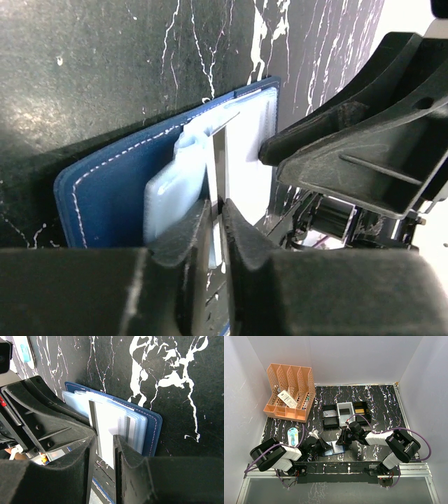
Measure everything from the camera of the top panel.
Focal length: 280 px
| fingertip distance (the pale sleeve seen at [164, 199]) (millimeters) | 54 |
